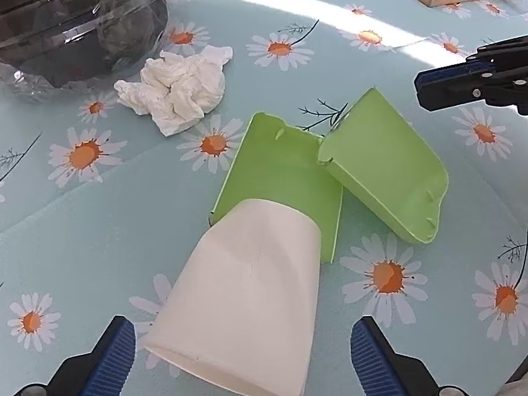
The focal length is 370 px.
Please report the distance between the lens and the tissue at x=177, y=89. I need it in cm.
25.5 centimeters.
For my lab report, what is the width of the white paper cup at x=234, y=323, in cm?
6.5 centimeters.
